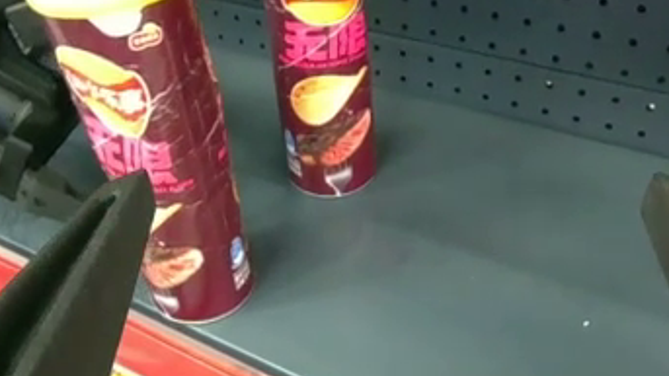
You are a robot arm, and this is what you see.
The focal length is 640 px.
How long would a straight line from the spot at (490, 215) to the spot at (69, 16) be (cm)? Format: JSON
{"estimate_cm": 29.6}
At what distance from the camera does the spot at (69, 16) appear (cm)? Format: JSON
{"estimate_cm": 24.8}
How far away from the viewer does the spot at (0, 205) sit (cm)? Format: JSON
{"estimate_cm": 48.2}
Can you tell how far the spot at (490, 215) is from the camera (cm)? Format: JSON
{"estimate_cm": 44.1}
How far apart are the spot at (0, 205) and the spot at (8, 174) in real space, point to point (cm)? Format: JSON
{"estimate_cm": 11.0}
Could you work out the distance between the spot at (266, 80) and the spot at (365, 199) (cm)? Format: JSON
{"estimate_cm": 19.0}
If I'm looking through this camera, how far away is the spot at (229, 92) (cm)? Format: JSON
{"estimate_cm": 58.0}
